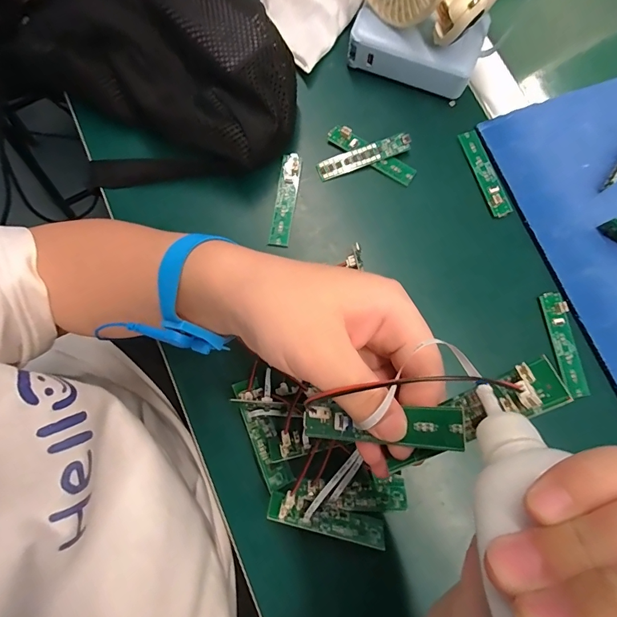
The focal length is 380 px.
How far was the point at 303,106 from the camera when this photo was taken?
34.8 cm

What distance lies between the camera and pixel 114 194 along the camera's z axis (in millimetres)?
342

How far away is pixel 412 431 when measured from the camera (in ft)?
0.550

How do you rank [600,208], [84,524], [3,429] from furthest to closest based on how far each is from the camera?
[600,208] → [84,524] → [3,429]

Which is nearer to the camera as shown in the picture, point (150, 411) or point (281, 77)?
point (281, 77)

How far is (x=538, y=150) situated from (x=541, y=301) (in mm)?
138

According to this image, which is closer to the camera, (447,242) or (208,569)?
(208,569)

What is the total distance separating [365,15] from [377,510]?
403mm

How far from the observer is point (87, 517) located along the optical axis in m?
0.210

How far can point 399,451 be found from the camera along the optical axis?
0.172 metres

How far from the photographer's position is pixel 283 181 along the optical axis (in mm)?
333

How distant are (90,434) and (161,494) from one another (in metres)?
0.066

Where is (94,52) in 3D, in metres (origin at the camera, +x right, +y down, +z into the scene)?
(-0.177, -0.211, 0.312)

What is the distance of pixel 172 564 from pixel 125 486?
0.178ft

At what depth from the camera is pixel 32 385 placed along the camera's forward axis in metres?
0.194

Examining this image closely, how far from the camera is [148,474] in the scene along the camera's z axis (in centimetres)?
24.9

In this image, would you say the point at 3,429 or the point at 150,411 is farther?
the point at 150,411

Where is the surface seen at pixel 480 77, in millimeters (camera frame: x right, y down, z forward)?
(183, -246, 402)

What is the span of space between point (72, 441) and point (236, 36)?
1.025 feet

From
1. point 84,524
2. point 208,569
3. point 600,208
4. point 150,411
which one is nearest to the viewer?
point 84,524

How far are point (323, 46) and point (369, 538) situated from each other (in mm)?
417

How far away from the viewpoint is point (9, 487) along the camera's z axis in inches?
7.16

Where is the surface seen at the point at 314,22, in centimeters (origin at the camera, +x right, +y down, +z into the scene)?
(0.6, -26.6, 35.1)
